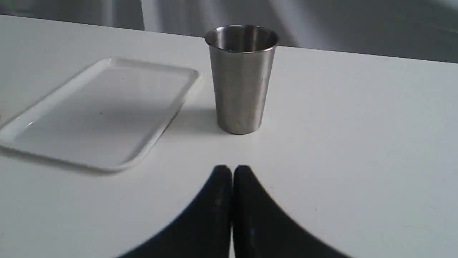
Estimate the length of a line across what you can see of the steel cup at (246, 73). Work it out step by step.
Actual span ~ 14.1 cm
Edge pixels: (239, 25), (255, 130)
Span in pixels = sqrt((255 - 239)**2 + (130 - 25)**2) = 106 px
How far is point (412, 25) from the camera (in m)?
1.059
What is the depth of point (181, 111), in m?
0.465
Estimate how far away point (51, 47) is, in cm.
63.5
